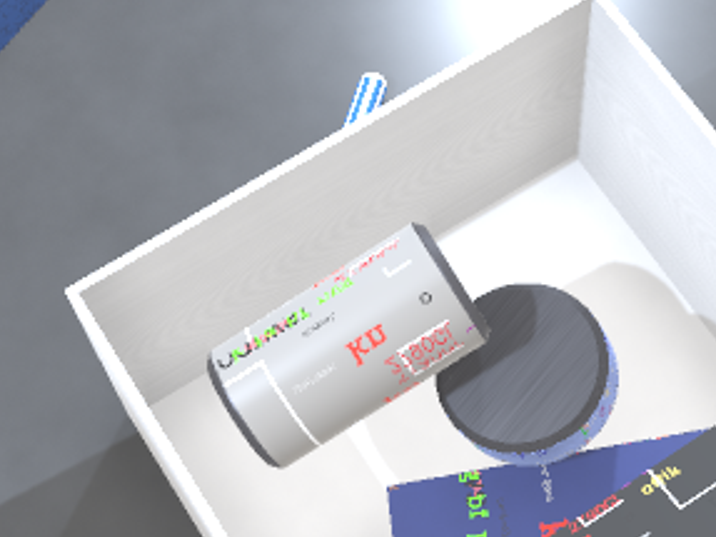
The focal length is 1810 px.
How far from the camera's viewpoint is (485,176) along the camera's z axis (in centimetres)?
100.2

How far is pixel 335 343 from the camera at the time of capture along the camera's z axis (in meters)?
0.823

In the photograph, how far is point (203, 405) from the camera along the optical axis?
997mm

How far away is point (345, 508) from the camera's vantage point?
0.968m

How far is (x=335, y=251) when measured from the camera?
3.185 feet

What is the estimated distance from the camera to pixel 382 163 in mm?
917

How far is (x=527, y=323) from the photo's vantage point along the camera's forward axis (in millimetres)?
869

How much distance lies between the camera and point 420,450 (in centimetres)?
98.0

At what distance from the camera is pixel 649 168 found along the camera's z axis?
3.119 feet
